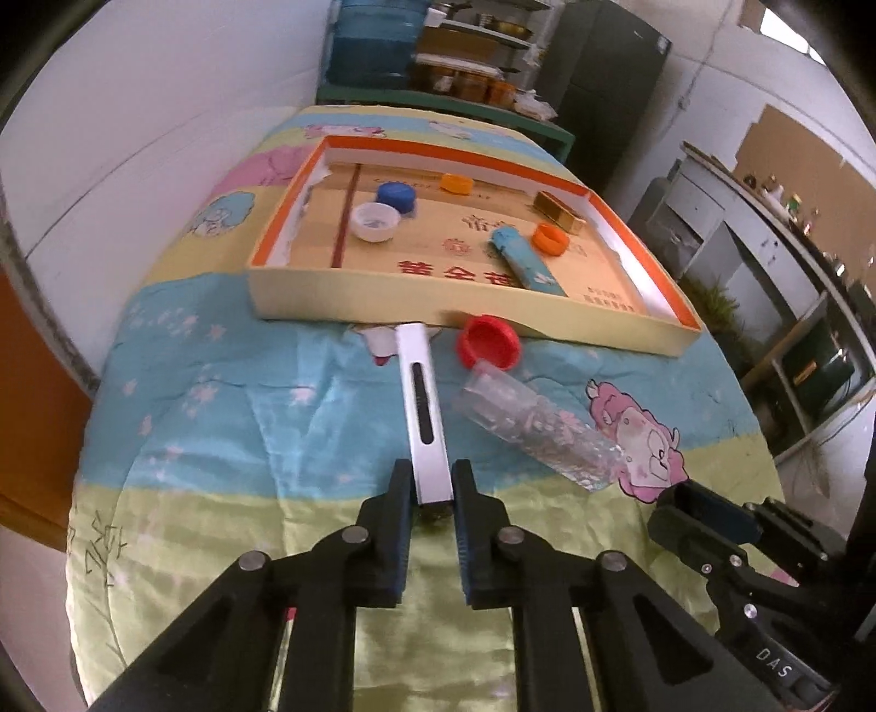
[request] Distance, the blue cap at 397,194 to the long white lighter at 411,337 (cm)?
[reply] ~13.8 cm
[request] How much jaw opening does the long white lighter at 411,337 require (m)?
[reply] ~0.012 m
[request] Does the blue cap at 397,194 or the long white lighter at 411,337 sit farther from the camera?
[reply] the blue cap
